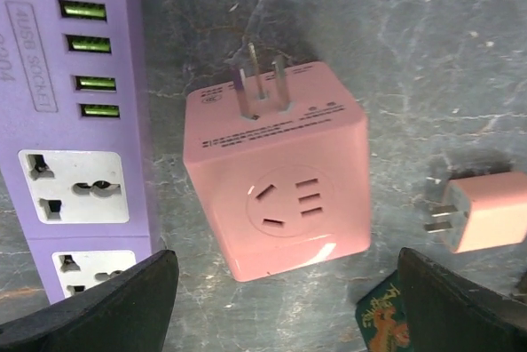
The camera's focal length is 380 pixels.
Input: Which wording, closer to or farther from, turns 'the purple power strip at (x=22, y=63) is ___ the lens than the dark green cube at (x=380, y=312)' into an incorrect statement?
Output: farther from
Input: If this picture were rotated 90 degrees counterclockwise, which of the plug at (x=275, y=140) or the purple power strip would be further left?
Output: the purple power strip
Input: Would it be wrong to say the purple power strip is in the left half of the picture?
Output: no
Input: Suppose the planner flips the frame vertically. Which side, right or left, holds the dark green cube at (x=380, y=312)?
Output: right
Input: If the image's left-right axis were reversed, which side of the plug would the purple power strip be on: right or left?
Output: right
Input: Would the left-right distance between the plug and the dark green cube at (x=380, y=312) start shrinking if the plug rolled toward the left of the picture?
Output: no
